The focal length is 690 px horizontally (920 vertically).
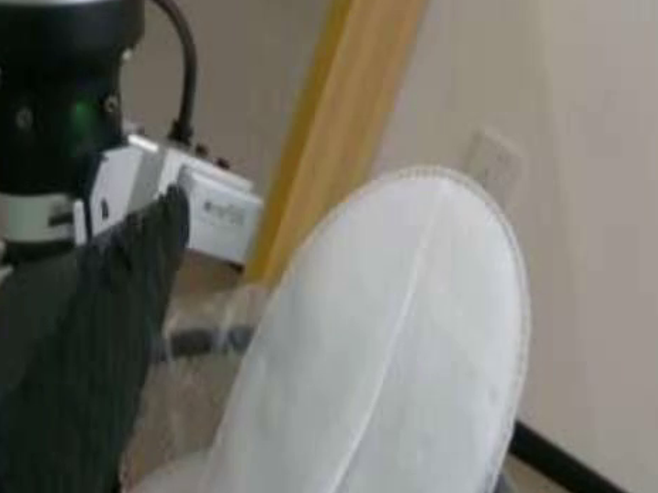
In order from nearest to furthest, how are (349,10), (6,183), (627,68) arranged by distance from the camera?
(6,183) < (349,10) < (627,68)

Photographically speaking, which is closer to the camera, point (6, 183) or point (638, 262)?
point (6, 183)

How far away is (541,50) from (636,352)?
424mm

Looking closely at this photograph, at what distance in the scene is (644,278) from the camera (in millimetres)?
1127

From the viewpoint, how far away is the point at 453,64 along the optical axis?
1.173 metres

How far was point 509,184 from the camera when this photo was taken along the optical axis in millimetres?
1173

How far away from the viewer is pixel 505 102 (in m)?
1.158

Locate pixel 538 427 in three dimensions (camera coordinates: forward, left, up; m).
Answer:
(1.196, -0.372, -0.242)

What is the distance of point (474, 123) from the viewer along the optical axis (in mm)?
1178

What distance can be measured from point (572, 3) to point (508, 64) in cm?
12.9

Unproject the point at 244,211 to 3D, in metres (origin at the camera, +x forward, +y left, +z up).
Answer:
(0.301, 0.035, 0.011)

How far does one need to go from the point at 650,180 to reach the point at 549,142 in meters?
0.176

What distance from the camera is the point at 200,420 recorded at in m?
0.319

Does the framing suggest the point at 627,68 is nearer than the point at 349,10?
No

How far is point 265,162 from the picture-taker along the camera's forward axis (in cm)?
126.1

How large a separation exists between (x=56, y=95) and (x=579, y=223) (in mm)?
1050

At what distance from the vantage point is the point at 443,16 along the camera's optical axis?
1.165 metres

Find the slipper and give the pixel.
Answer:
[375, 411]
